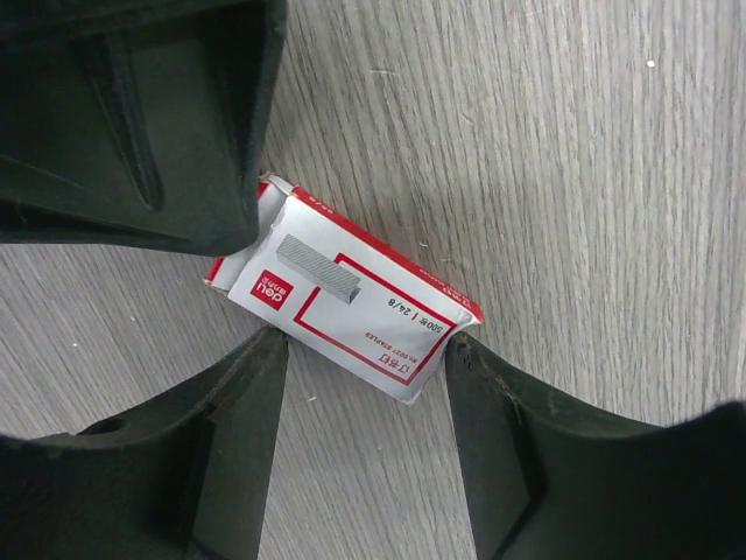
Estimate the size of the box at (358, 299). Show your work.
Real size ≈ 6.3 cm
Edge pixels: (259, 240), (443, 350)
Size in the image = √((443 − 259)² + (350 − 240)²) = 214 px
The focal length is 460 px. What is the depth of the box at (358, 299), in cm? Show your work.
Depth = focal length × real size ÷ size in the image = 460 × 6.3 ÷ 214 = 13.5 cm
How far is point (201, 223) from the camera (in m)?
0.106
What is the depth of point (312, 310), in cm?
13.4
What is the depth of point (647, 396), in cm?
15.7
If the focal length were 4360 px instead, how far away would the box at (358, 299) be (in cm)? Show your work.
Depth = focal length × real size ÷ size in the image = 4360 × 6.3 ÷ 214 = 128.4 cm
